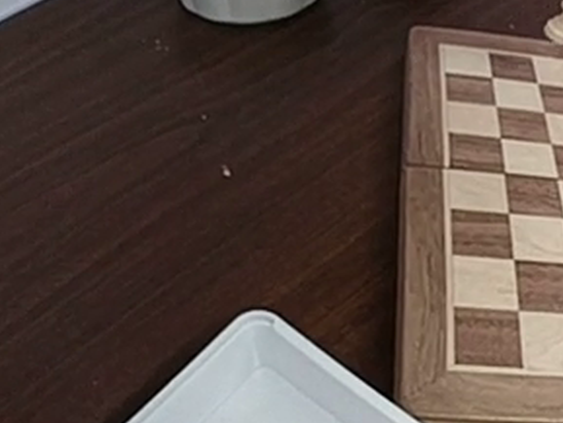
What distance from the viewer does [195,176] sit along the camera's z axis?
381mm

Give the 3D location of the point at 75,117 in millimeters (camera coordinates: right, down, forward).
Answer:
(-139, -63, 424)

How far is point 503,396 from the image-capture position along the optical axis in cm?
25.6

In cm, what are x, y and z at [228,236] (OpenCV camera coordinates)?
(-2.8, 1.3, 35.0)

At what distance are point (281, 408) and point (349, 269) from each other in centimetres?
8.6

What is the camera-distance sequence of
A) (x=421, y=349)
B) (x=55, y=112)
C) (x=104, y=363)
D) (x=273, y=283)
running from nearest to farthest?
1. (x=421, y=349)
2. (x=104, y=363)
3. (x=273, y=283)
4. (x=55, y=112)

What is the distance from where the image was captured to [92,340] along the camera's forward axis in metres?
0.311

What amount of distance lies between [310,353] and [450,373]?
62mm

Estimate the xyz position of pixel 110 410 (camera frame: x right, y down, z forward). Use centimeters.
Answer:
(-8.0, 9.0, 28.5)

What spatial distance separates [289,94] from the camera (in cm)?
42.9

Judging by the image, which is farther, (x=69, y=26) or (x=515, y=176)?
(x=69, y=26)

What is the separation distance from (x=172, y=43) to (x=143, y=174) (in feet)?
0.451

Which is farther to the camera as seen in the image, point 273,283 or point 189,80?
point 189,80

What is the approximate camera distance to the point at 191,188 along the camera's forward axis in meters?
0.375

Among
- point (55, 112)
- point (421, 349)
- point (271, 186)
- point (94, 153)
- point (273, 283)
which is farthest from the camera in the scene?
point (55, 112)

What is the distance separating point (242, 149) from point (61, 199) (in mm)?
113

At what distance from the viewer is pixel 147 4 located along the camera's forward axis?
519 millimetres

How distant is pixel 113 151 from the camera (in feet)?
1.309

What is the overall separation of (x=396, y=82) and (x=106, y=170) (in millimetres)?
199

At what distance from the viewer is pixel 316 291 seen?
0.325 metres

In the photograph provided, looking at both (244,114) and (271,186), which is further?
(244,114)

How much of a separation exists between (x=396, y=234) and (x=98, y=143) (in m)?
0.196

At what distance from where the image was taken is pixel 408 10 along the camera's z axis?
0.497 m
